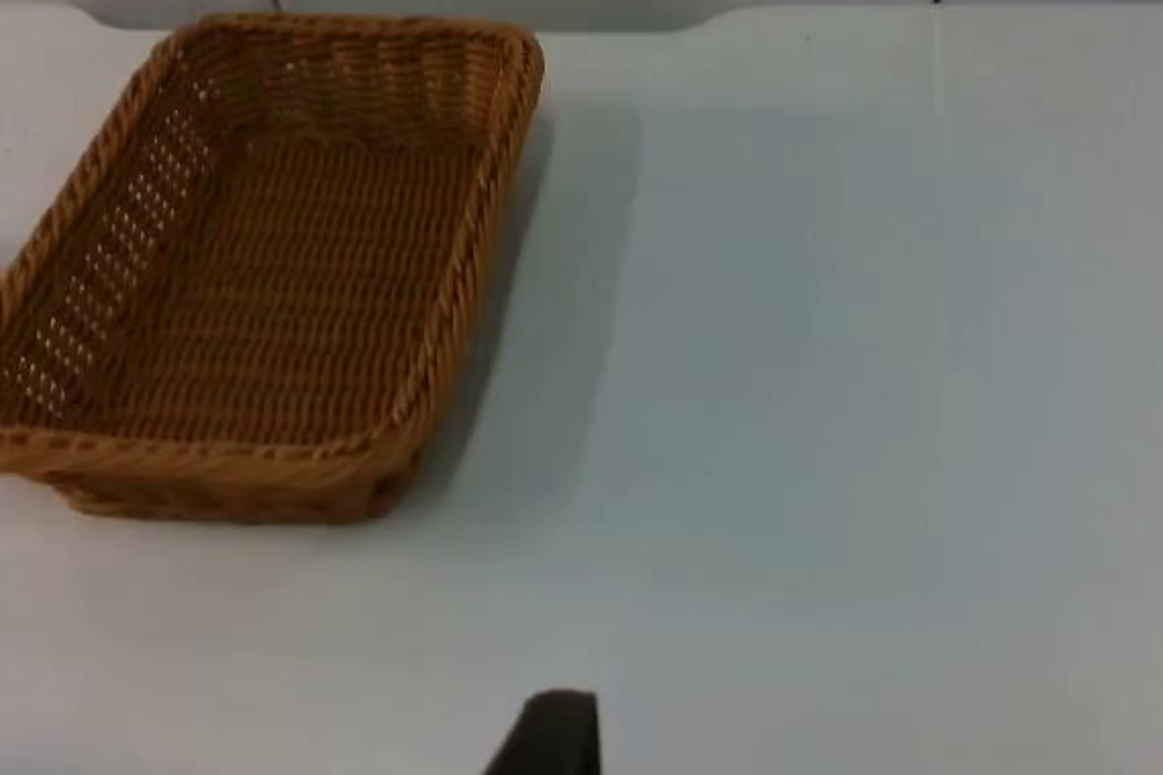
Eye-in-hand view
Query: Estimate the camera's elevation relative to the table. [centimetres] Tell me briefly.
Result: It's 38.7 cm up.
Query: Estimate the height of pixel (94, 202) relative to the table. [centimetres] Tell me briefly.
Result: It's 4.7 cm up.
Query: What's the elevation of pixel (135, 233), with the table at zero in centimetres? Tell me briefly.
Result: Its height is 2.4 cm.
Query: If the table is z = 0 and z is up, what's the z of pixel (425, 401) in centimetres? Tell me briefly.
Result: Its height is 5.3 cm.
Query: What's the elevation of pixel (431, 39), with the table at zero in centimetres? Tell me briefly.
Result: It's 6.5 cm up.
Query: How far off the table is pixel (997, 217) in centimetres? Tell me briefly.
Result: Its height is 0.0 cm.
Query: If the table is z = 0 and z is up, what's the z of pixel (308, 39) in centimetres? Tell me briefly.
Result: Its height is 5.8 cm.
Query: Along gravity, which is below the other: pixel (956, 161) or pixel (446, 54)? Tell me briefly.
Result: Pixel (956, 161) is lower.
